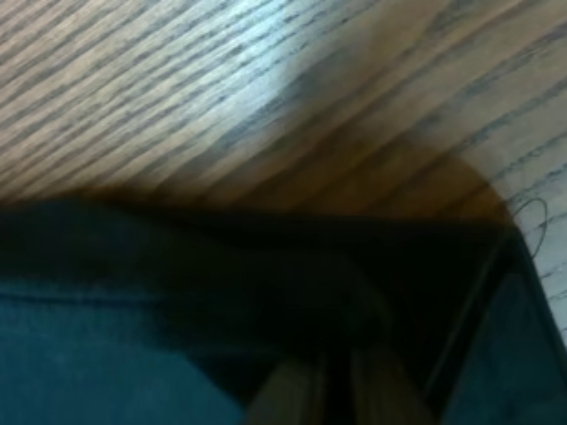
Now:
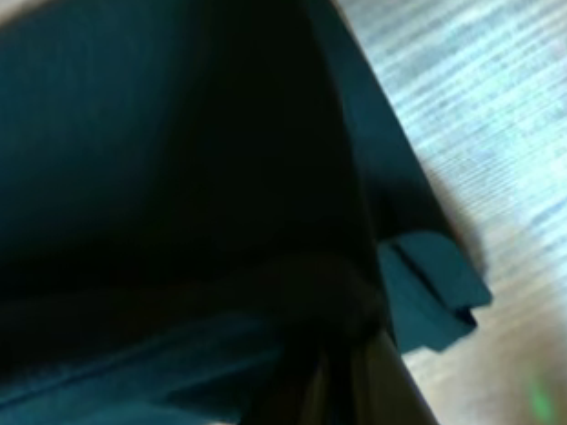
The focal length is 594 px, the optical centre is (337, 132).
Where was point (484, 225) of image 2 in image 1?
out of view
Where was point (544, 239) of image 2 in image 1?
out of view
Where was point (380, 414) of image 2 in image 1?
on the gripper
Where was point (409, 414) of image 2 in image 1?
on the gripper
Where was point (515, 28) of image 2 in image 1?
out of view
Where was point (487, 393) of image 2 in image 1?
out of view
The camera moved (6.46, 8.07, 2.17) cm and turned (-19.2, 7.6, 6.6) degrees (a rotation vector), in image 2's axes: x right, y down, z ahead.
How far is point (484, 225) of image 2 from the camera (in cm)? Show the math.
In image 1: out of view, so can't triangulate
Depth: about 25.3 cm
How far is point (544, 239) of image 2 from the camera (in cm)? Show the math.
In image 1: out of view, so can't triangulate
Depth: about 26.0 cm
